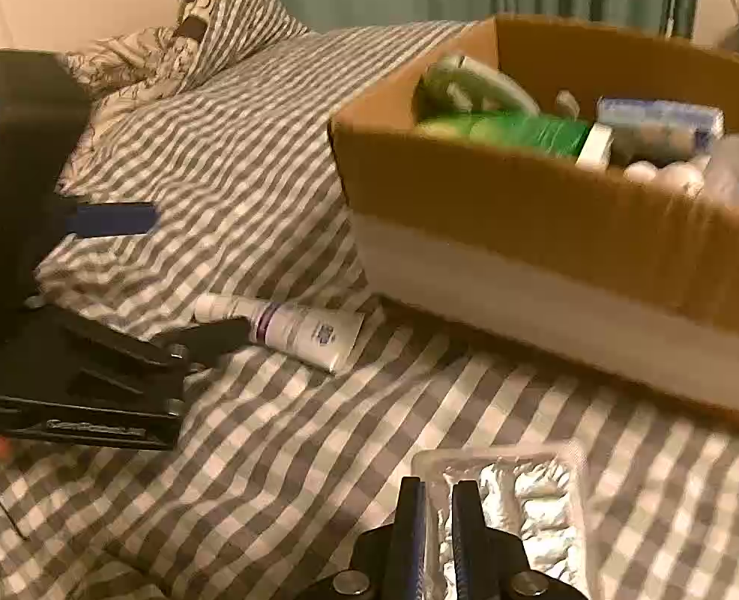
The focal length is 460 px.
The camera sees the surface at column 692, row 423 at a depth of 15.3 centimetres.
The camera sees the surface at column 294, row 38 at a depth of 71.7 centimetres.
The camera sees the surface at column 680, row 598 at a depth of 11.2 centimetres.
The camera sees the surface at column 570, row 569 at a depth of 12.7 centimetres.
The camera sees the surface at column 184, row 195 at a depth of 35.8 centimetres.
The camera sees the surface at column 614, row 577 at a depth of 12.4 centimetres.
